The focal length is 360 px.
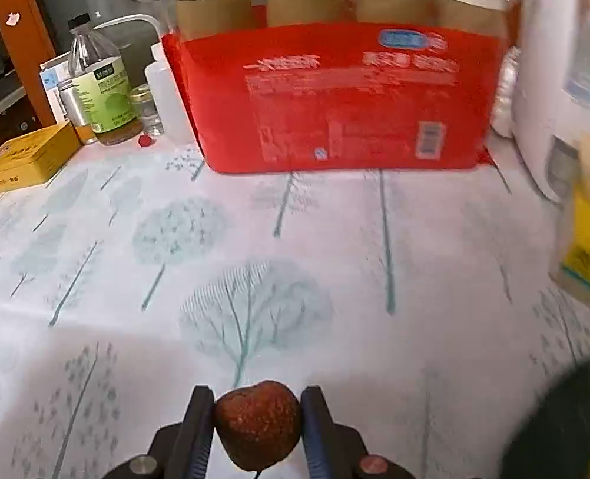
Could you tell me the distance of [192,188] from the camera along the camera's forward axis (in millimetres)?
340

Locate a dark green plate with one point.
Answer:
[566,433]

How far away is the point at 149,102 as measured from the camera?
419mm

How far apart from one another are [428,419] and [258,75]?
26.1 cm

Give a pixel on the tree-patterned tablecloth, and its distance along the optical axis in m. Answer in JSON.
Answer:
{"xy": [196, 275], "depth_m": 0.256}

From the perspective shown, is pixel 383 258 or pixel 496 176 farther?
pixel 496 176

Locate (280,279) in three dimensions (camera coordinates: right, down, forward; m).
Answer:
(-0.010, 0.028, 0.247)

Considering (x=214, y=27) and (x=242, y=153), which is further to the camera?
(x=242, y=153)

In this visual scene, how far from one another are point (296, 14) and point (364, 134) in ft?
0.391

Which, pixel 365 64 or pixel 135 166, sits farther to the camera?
pixel 135 166

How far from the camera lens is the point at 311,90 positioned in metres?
0.269

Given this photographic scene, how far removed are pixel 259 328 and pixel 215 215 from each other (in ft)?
0.408

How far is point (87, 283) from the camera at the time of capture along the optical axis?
10.24 inches

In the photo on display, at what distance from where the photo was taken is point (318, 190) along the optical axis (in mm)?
318

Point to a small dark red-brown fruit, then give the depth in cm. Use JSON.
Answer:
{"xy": [257, 425], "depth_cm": 9.6}

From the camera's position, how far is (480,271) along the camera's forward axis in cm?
24.0

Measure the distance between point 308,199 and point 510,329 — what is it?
0.191m

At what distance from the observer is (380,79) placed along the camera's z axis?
26.0 cm

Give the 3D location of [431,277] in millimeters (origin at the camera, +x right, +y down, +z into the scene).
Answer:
(96, 24, 240)

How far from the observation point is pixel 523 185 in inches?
12.49
